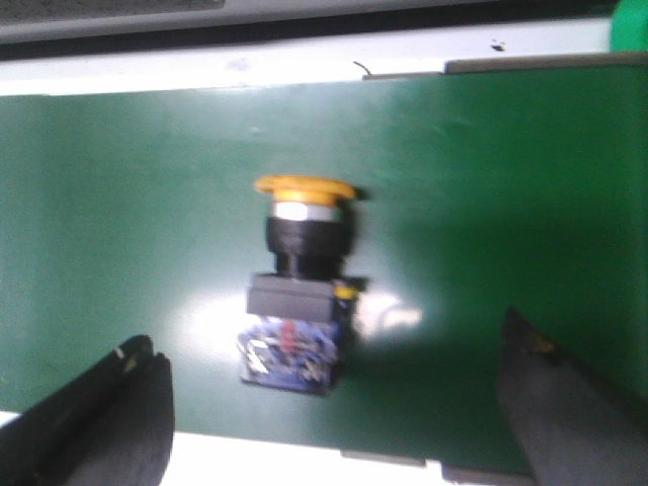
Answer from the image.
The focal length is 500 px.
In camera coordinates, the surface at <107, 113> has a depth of 22.8 centimeters.
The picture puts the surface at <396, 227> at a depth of 19.9 centimeters.
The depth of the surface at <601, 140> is 18.7 centimeters.
